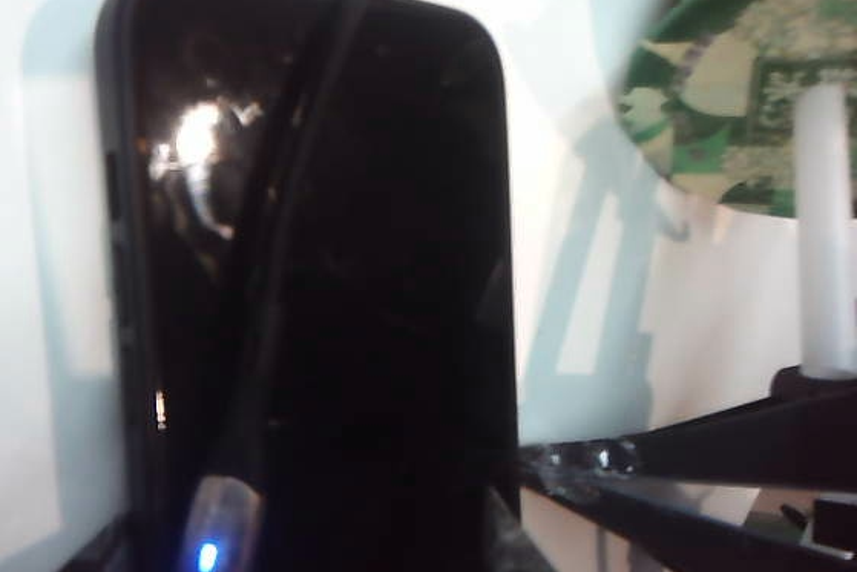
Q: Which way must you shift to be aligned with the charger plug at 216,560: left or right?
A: left
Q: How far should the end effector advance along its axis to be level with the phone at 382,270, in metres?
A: 0.036
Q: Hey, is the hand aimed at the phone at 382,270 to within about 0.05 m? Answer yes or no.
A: yes
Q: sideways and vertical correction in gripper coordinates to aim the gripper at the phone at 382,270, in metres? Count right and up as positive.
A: [0.009, 0.020]
